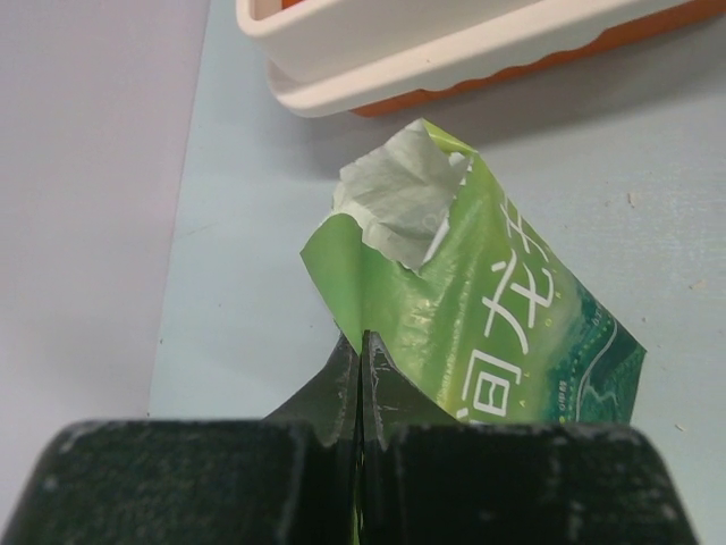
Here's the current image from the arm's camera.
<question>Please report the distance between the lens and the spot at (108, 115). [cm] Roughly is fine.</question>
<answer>The depth is 50 cm.</answer>
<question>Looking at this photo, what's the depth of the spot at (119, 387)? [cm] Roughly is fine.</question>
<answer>Around 54 cm.</answer>
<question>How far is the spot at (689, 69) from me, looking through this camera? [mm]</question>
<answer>Roughly 335 mm.</answer>
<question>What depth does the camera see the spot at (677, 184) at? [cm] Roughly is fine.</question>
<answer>Around 33 cm.</answer>
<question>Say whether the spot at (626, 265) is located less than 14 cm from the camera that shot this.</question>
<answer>no</answer>
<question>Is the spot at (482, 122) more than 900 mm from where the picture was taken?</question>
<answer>no</answer>
